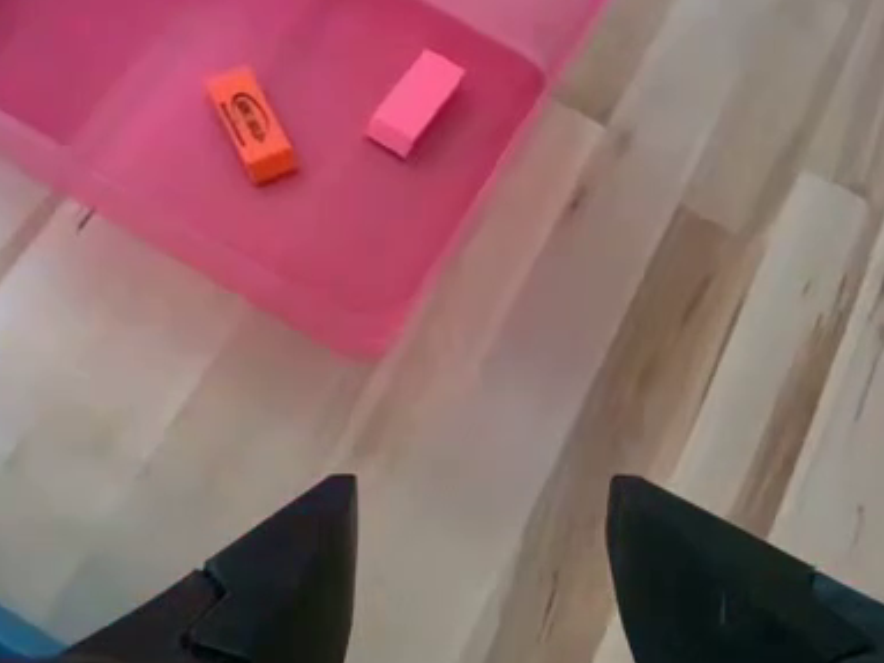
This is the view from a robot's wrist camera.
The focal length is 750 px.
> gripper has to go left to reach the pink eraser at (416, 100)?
yep
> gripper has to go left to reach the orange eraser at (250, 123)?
yep
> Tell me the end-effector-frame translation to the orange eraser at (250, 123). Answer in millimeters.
left: 85 millimeters; up: 51 millimeters; forward: 235 millimeters
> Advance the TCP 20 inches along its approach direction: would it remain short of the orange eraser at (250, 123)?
nope
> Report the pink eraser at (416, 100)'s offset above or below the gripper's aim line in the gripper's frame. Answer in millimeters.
up: 60 millimeters
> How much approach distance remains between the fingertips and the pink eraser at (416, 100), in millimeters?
251 millimeters
